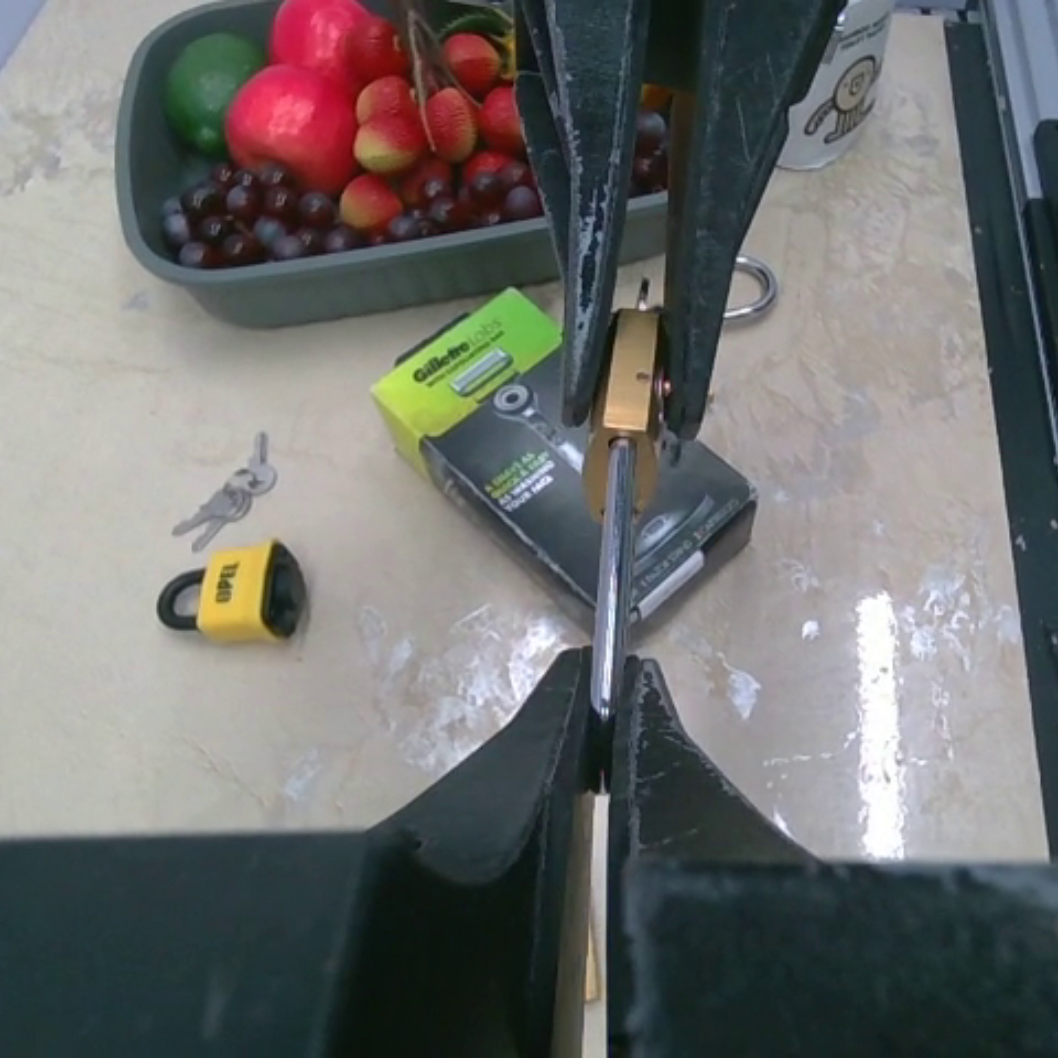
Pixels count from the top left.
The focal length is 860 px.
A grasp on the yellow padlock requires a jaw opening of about 5cm.
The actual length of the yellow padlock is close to 7cm.
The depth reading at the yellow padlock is 41cm.
